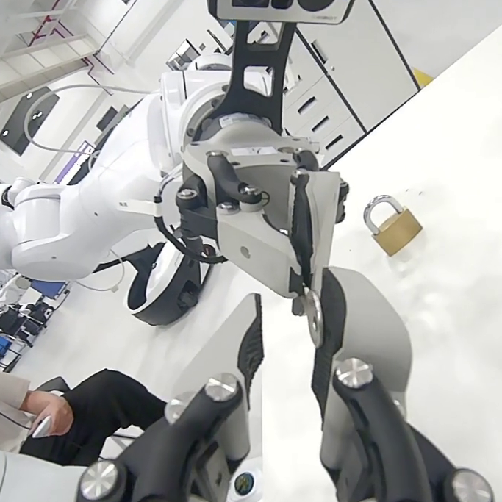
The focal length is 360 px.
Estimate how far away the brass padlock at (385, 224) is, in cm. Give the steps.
Real size ≈ 4.0 cm
Opposite edges: (373, 236), (405, 208)
Apparent size = √((405 - 373)² + (236 - 208)²) = 43 px
Depth = focal length · real size / apparent size = 360 · 4.0 / 43 = 33.5 cm
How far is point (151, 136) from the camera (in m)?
0.297
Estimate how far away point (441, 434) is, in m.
0.229
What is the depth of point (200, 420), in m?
0.078
